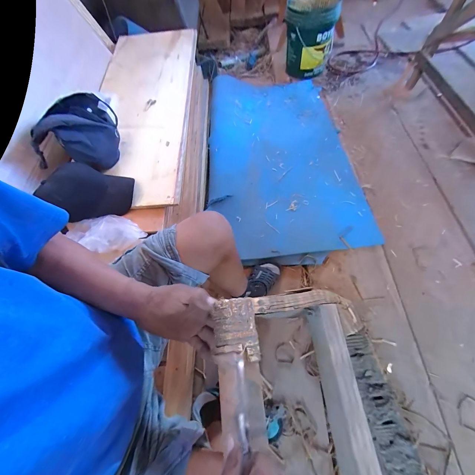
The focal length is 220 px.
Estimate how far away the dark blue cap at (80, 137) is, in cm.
67.2
